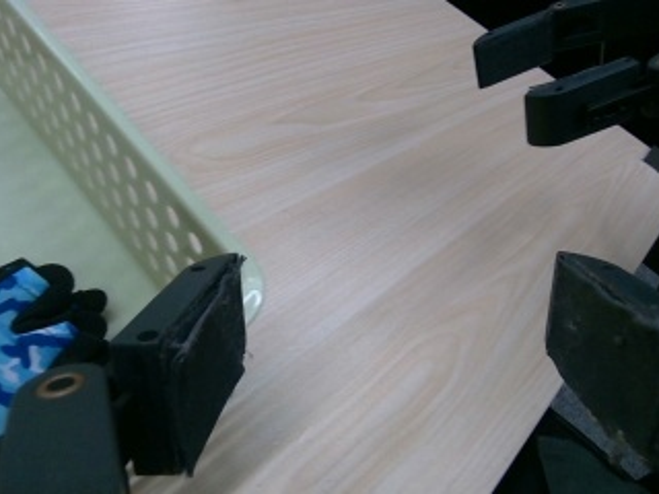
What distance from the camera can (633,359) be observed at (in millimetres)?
68

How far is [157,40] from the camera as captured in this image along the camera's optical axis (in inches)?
14.17

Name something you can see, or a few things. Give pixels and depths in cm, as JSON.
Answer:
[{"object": "basket wall", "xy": [120, 186], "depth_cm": 20.4}]

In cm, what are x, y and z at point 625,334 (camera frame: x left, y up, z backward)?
(-4.9, -1.4, -7.0)

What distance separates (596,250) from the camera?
13.23 inches

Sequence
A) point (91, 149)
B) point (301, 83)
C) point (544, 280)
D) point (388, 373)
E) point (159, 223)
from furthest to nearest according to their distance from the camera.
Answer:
point (301, 83) > point (544, 280) > point (388, 373) > point (91, 149) > point (159, 223)

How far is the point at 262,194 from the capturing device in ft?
0.945

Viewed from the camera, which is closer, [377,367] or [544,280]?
[377,367]

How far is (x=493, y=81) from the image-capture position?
8.59 inches

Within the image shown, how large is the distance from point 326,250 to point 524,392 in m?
0.141

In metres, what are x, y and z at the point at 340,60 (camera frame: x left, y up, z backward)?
(-0.011, 0.172, -0.411)

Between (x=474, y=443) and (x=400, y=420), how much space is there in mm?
40

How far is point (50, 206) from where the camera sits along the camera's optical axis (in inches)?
9.63

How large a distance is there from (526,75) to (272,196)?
1.240 feet

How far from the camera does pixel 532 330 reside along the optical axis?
0.896ft

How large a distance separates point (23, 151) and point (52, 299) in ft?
0.390

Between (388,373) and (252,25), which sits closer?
(388,373)

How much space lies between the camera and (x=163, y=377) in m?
0.062
